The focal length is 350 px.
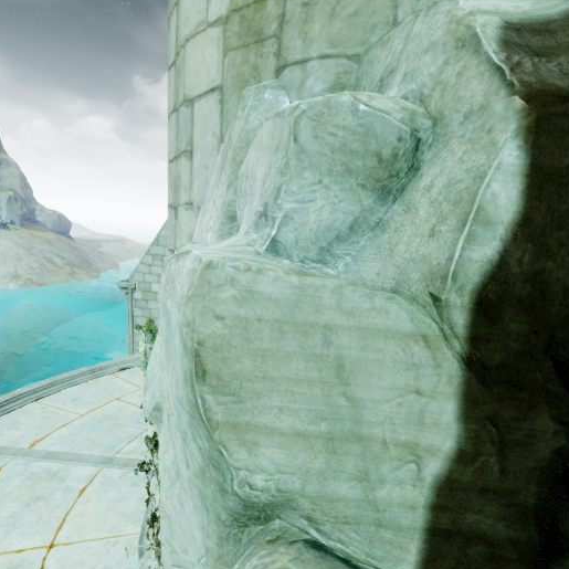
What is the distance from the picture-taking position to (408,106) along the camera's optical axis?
130cm

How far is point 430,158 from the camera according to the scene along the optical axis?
127 cm

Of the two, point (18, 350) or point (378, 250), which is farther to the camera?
point (18, 350)

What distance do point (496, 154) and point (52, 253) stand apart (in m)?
57.8

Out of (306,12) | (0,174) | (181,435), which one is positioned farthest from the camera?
(0,174)

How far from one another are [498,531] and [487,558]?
10 centimetres

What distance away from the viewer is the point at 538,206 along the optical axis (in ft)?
3.48

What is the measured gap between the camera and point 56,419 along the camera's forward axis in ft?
22.2

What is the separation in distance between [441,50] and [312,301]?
1.06 meters

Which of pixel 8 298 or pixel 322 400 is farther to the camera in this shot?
pixel 8 298

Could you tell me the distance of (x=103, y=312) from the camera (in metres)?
36.9

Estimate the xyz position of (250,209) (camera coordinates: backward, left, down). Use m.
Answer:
(-1.68, 0.16, -0.34)

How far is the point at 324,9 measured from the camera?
6.20ft

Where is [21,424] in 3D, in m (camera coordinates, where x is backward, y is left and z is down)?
(-6.53, 4.82, 2.60)

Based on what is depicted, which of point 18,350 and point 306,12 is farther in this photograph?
point 18,350

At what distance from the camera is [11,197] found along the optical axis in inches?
1971

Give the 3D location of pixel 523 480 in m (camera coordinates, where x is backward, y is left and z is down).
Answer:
(-1.03, -0.74, 0.61)

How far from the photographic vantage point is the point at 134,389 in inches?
322

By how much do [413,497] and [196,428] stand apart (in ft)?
2.53

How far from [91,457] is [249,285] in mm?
6111

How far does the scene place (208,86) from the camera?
8.25ft

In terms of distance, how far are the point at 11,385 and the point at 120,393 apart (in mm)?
23925

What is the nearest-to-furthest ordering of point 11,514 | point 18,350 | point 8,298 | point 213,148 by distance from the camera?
1. point 213,148
2. point 11,514
3. point 18,350
4. point 8,298
